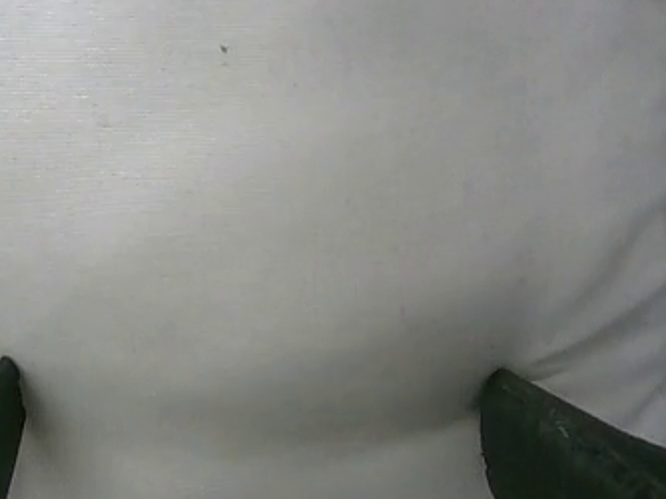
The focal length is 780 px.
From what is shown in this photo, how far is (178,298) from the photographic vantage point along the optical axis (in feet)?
0.433

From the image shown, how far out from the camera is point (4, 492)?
0.137 metres

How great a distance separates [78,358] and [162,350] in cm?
1.6

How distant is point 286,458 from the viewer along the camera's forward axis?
0.144m

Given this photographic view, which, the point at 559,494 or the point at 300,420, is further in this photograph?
the point at 300,420

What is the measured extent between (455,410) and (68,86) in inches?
3.48

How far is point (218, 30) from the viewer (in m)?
0.122

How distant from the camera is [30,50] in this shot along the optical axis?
12.4 cm

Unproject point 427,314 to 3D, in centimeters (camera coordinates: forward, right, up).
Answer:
(13.6, 1.6, -1.1)

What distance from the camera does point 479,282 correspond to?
5.38 inches

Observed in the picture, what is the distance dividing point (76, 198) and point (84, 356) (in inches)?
1.13

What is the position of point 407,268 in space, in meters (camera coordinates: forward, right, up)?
(0.133, 0.012, -0.003)

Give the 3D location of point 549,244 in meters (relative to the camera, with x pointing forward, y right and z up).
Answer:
(0.139, 0.037, 0.001)

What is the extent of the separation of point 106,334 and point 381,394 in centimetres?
5.0

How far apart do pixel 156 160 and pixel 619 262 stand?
0.084 m

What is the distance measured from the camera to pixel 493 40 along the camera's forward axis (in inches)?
5.11

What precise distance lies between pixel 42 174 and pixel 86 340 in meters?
0.030

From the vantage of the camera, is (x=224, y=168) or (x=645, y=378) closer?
(x=224, y=168)

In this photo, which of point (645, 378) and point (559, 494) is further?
point (645, 378)

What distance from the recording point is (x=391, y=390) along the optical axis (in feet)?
0.460

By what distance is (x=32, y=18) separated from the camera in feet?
0.401
